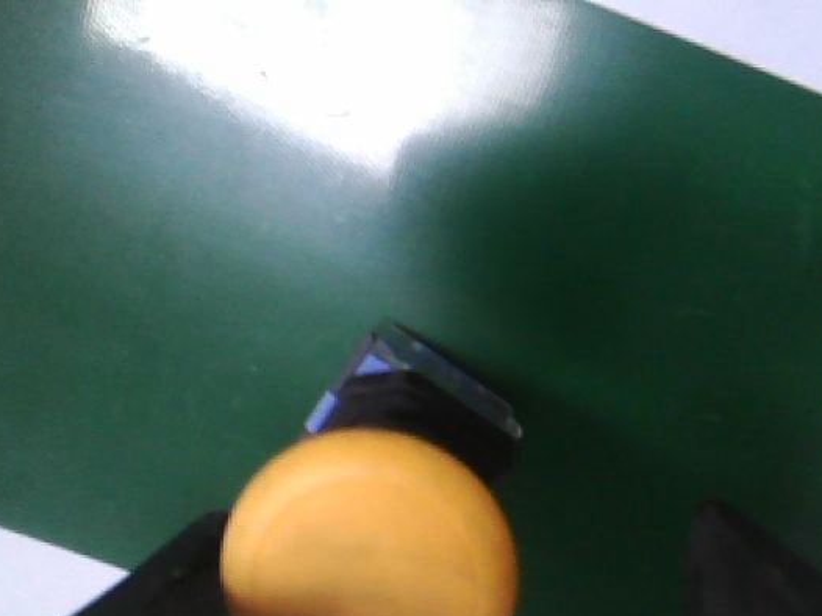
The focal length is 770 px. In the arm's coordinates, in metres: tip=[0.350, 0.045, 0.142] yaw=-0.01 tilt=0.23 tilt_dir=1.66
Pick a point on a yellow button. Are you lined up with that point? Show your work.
Yellow button: at (369, 563)
Going straight down, the gripper lands at: (480, 568)
Gap right in the image ≈ -0.012 m
Gap up in the image ≈ 0.012 m
Image right, in the arm's axes = (cos(yaw), sin(yaw)) = (cos(-0.01), sin(-0.01)) = (1.000, -0.010)
Image up, in the arm's axes = (-sin(yaw), cos(yaw)) = (0.010, 1.000)
Move = gap right × image right + gap up × image up = -0.012 × (1.000, -0.010) + 0.012 × (0.010, 1.000) = (-0.012, 0.012) m
New position = tip + move = (0.350, 0.045) + (-0.012, 0.012) = (0.338, 0.057) m
Distance to move = √((-0.012)² + 0.012²) = 0.017 m
Lined up (within 0.02 m)? 0.017 < 0.02, so yes
